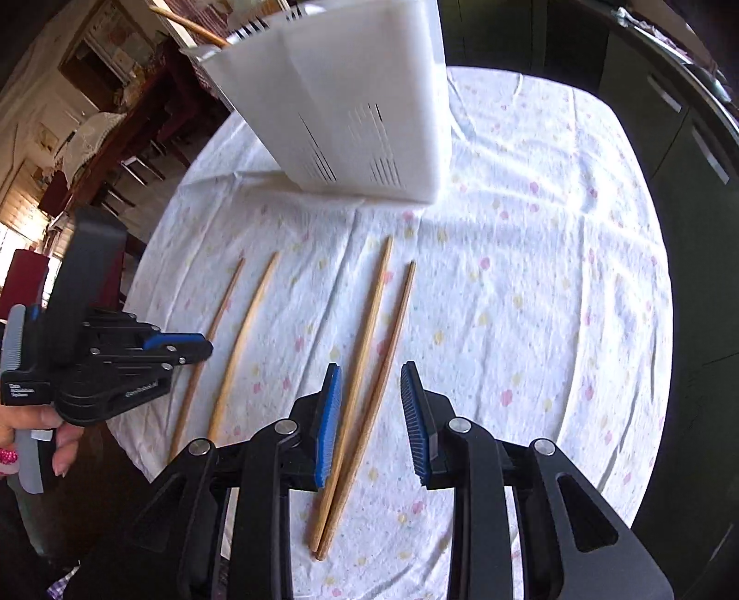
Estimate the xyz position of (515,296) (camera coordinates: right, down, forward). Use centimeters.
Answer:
(10.0, -0.6, 17.3)

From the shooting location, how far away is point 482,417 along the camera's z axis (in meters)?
0.156

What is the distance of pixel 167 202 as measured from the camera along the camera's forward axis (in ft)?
5.574

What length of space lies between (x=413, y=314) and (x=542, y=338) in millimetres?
90

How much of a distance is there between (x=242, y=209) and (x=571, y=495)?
12.81 inches

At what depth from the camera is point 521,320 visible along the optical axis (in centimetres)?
16.7

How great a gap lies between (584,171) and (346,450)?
1.006 feet

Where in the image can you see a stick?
(189, 23)

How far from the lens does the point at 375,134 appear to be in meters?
0.153

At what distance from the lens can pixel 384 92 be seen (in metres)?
0.118

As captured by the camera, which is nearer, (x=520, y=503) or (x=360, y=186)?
(x=520, y=503)

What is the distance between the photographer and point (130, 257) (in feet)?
5.120

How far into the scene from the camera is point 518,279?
176mm

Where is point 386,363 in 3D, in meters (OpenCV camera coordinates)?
(0.013, 0.038, 0.181)

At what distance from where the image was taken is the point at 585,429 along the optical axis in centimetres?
13.1

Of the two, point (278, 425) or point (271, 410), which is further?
point (271, 410)

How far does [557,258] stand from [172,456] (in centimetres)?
37.8

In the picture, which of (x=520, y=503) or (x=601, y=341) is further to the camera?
(x=601, y=341)
